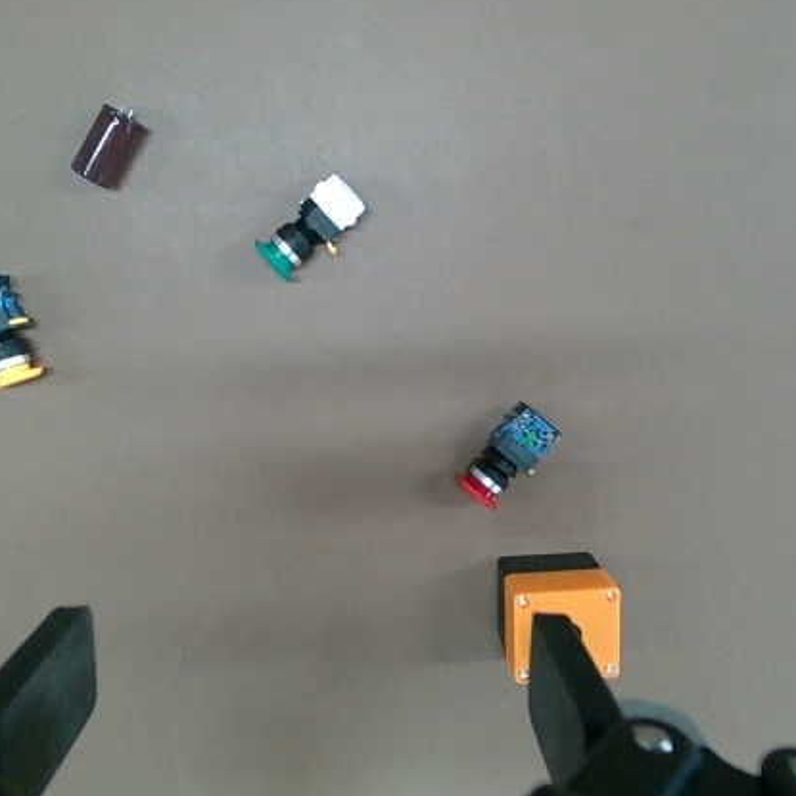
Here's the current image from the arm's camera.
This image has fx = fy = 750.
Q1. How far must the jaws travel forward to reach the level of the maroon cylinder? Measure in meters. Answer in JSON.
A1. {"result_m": 0.366}

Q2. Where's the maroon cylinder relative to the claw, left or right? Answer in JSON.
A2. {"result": "left"}

